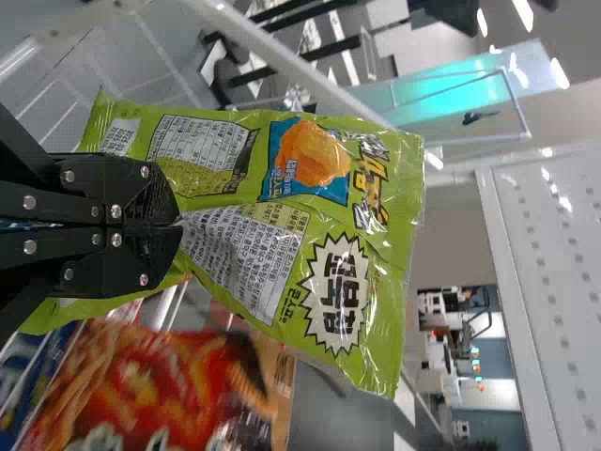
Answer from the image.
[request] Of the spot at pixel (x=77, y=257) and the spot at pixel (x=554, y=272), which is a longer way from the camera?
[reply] The spot at pixel (x=554, y=272) is further away.
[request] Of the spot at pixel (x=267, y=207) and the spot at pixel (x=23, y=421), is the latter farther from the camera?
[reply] yes
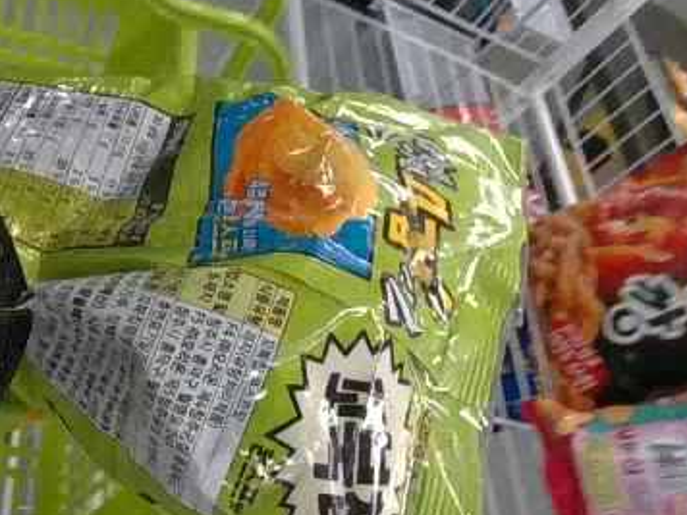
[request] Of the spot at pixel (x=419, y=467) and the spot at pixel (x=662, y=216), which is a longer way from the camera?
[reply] The spot at pixel (x=662, y=216) is further away.
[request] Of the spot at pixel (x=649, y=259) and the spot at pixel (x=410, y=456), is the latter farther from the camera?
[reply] no
